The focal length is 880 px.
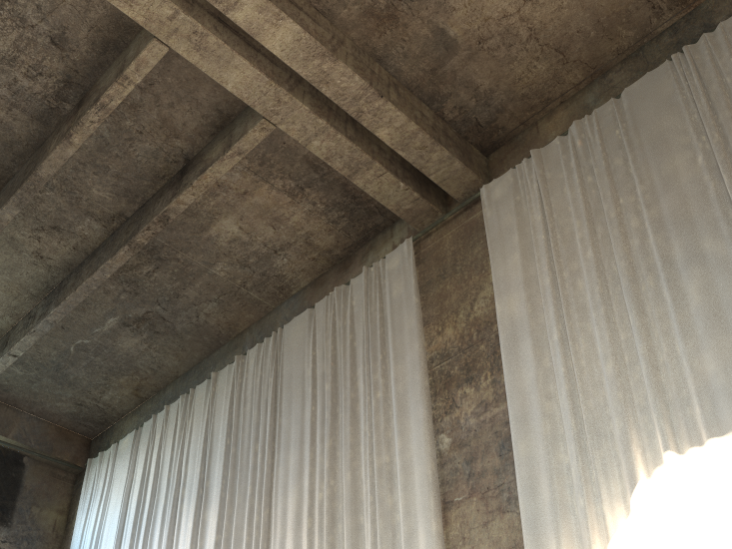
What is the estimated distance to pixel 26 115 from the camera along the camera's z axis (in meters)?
10.4

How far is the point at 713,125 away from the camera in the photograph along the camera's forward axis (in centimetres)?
823

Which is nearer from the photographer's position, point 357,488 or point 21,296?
point 357,488

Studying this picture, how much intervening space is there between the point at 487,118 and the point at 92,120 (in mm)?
4502

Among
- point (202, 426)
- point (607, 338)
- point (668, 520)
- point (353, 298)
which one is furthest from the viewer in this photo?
point (202, 426)

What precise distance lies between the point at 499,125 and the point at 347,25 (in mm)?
2230

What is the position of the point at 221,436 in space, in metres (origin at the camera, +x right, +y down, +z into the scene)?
(-2.02, 2.26, 12.06)

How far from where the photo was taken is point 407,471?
899cm

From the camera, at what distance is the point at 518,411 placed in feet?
27.1

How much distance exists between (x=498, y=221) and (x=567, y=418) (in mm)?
2867

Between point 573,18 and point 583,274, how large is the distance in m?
2.91

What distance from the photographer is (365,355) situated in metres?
10.4

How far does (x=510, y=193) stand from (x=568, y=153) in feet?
2.54

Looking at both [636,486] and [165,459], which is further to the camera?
[165,459]

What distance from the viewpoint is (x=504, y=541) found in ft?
25.7

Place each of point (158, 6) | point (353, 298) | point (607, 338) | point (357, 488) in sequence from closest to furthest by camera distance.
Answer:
point (607, 338), point (158, 6), point (357, 488), point (353, 298)

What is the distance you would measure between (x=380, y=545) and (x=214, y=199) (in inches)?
200

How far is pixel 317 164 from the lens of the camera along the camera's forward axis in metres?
11.0

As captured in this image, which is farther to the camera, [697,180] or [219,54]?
[219,54]

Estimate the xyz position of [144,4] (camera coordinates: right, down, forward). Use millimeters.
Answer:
(-2160, -2617, 8823)

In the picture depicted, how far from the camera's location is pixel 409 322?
10199 mm

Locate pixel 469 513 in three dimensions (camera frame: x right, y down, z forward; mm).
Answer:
(1003, 2304, 8300)

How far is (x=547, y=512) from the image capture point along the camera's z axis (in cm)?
743
